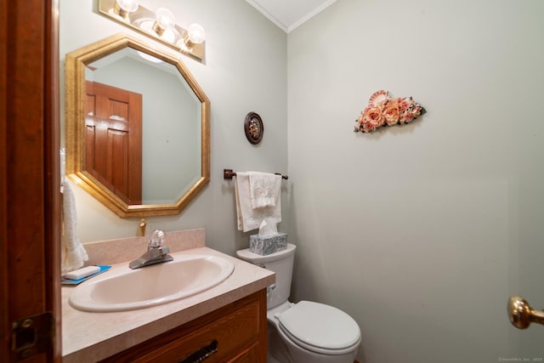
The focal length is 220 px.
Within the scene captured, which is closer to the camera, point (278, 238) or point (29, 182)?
point (29, 182)

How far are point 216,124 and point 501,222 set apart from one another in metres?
1.50

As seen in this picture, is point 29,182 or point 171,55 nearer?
point 29,182

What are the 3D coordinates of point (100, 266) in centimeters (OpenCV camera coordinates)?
(-69, 34, 87)

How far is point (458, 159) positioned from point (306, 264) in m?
1.15

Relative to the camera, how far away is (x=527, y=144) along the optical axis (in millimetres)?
904

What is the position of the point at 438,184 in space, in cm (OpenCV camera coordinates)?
(85, 2, 111)

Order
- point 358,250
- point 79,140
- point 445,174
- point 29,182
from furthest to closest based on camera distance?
point 358,250 > point 445,174 > point 79,140 > point 29,182

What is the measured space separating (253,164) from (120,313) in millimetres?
1099

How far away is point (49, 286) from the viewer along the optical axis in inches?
12.7

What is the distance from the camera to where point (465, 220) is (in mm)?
1035

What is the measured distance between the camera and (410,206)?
119 centimetres

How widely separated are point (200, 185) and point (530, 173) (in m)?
1.52

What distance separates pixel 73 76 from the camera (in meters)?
0.87

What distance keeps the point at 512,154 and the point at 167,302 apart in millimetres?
1448

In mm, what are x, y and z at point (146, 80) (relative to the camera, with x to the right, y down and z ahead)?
(-632, -510, 1089)

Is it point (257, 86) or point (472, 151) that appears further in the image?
point (257, 86)

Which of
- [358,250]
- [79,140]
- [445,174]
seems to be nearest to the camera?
[79,140]

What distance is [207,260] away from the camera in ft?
3.26

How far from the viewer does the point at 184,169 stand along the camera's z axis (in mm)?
1195

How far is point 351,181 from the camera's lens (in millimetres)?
1418

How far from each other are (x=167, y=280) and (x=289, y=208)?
104 centimetres

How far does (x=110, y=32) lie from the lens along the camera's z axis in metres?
0.98
